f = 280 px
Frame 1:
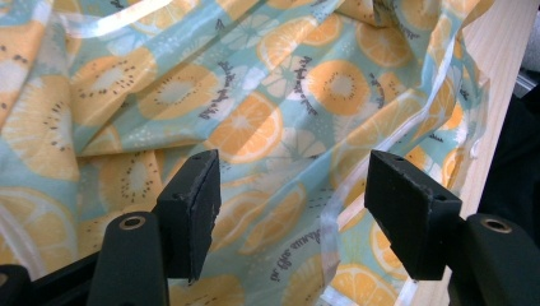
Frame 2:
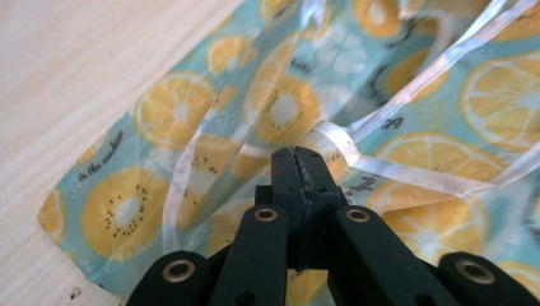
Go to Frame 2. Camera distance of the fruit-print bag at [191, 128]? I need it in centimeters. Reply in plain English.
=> Around 17.2 centimeters.
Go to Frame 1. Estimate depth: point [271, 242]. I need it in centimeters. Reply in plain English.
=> Somewhere near 12.4 centimeters.
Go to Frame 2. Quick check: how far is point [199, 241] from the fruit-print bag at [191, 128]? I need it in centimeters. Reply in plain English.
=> My estimate is 6.8 centimeters.
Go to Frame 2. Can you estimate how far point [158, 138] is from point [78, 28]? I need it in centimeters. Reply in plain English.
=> Looks like 12.1 centimeters.
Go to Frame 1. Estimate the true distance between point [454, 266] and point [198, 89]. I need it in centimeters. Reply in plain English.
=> approx 14.7 centimeters
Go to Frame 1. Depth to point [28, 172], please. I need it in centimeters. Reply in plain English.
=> Looks like 9.8 centimeters.
